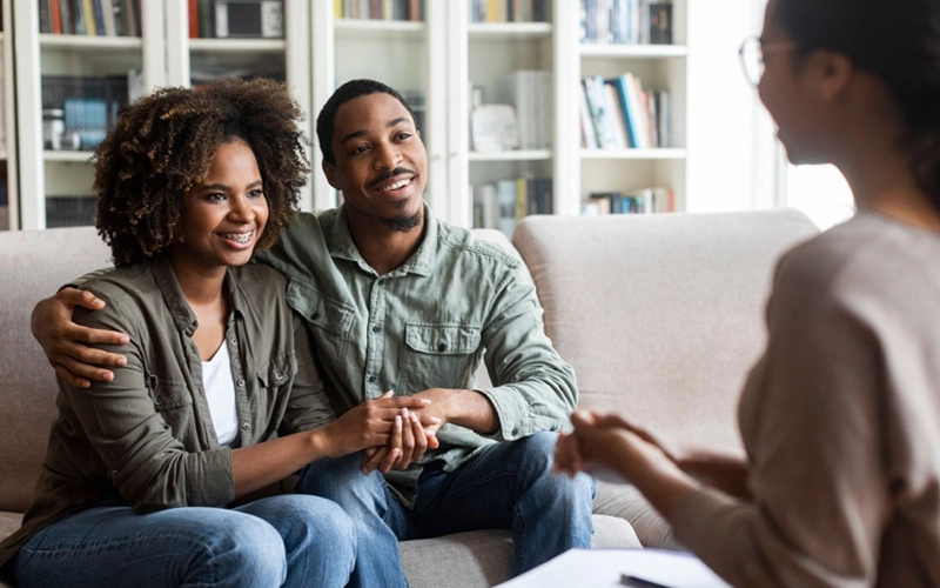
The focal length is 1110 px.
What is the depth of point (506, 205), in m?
3.66
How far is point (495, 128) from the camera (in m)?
3.64
